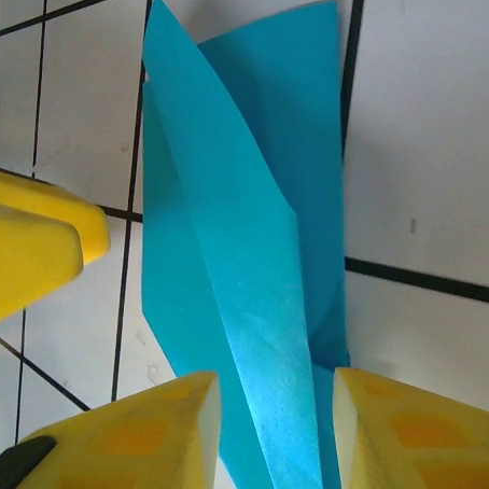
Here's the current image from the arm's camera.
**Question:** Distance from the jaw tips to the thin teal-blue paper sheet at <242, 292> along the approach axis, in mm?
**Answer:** about 36 mm

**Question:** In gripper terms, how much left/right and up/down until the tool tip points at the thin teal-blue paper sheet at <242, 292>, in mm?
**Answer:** 9 mm to the left and 2 mm up

